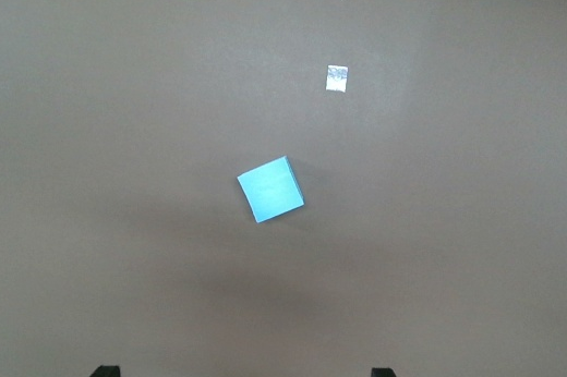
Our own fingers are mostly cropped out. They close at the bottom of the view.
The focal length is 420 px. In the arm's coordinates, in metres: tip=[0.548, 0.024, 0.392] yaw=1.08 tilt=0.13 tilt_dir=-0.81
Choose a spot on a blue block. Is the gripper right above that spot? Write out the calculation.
Blue block: pixel (272, 189)
Spot straight below the gripper: (276, 208)
Gap right in the picture ≈ -0.006 m
Gap up in the picture ≈ 0.023 m
Picture right, in the arm's axes = (cos(yaw), sin(yaw)) = (cos(1.08), sin(1.08)) = (0.471, 0.882)
Picture up, in the arm's axes = (-sin(yaw), cos(yaw)) = (-0.882, 0.471)
Move = gap right × picture right + gap up × picture up = -0.006 × (0.471, 0.882) + 0.023 × (-0.882, 0.471) = (-0.023, 0.006) m
New position = tip + move = (0.548, 0.024) + (-0.023, 0.006) = (0.525, 0.030) m
Distance to move = √((-0.023)² + 0.006²) = 0.024 m
Lined up (within 0.02 m)? 0.024 ≥ 0.02, so no
